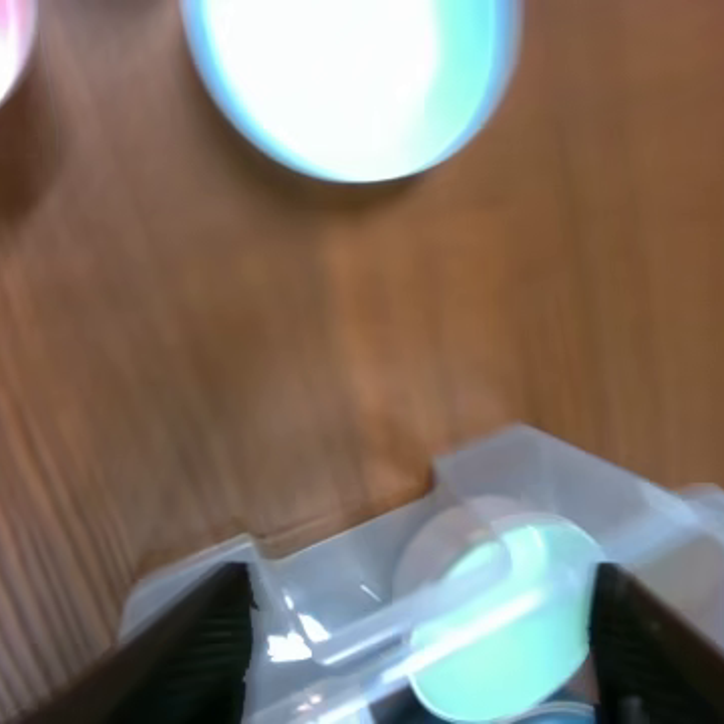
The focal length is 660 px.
Quick check: fingertips to the container near x=336, y=664, along the approach axis, how far? -> The container near x=336, y=664: 8.5 cm.
Give the horizontal offset in the image from the fingertips to the container near x=336, y=664. -> Roughly 3.0 cm left.
